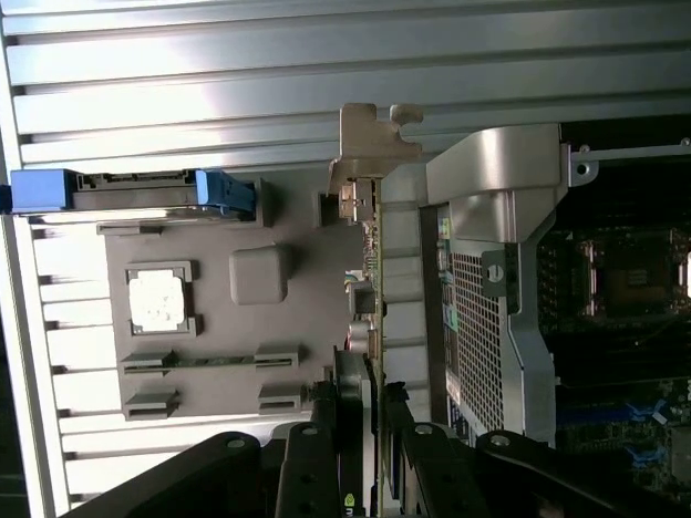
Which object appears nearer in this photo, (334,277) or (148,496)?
(148,496)

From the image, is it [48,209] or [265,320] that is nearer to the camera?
[48,209]

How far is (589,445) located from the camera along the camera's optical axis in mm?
377

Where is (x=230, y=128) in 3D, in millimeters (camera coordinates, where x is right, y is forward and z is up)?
(-98, 373, 111)

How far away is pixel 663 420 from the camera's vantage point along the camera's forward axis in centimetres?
37.7

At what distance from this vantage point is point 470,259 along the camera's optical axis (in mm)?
287

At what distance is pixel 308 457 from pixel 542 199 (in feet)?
0.578

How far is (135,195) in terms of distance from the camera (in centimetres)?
22.1

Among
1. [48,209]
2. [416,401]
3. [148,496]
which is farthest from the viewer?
[416,401]

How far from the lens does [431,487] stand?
78 millimetres

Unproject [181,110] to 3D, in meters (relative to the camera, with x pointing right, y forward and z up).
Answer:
(-0.140, 0.371, 0.127)

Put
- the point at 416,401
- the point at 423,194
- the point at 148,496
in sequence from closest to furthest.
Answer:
the point at 148,496, the point at 423,194, the point at 416,401

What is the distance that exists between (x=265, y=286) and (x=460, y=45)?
27.9 centimetres

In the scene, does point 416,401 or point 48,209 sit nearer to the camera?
point 48,209

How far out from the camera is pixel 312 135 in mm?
374

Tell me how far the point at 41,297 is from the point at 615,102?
52.7 cm

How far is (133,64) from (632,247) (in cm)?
44.9

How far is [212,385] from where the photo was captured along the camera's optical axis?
378mm

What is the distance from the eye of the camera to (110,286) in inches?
14.53

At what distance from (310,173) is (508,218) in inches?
7.74

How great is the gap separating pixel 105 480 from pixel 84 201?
11.74 inches

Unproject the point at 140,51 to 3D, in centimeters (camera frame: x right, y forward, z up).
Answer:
(-17.4, 36.8, 17.6)

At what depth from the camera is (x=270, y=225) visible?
1.204 ft
